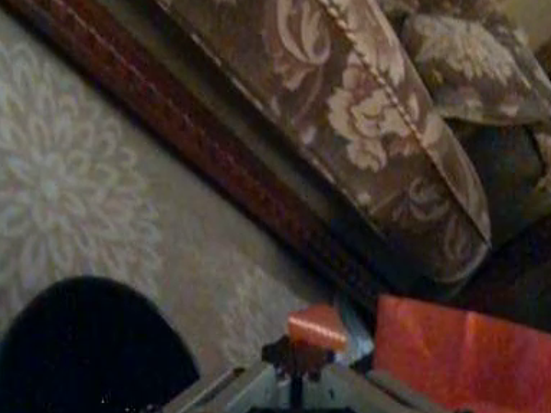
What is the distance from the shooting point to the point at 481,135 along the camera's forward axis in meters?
1.28

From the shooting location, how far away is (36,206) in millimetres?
709

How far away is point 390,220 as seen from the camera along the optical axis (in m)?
1.01

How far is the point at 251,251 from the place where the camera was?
1125 millimetres

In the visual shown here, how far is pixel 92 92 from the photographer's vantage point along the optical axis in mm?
897

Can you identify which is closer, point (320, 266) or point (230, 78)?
point (230, 78)

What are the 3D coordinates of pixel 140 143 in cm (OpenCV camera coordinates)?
(-27.8, -9.8, 95.6)

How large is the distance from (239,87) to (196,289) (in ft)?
1.07

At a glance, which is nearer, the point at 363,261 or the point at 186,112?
the point at 186,112

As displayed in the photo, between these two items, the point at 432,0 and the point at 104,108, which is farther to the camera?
the point at 432,0

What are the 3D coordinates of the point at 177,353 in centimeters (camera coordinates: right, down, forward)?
(-9.9, 11.1, 47.2)

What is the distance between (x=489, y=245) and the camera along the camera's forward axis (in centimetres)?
119.0

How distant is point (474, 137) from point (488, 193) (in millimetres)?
124

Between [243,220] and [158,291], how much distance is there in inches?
13.97

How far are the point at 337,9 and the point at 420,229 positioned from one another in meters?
0.47

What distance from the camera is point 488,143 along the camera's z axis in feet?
4.18

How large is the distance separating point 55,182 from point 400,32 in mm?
1026

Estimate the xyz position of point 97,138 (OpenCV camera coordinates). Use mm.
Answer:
(-333, -95, 866)

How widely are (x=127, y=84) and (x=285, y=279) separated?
561 mm

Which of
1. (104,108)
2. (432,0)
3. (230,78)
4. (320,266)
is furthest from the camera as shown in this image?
(432,0)

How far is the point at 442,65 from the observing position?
1.27 m

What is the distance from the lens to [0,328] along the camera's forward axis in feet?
1.93

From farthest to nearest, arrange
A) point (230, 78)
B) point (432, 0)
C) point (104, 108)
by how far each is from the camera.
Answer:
point (432, 0) > point (104, 108) > point (230, 78)
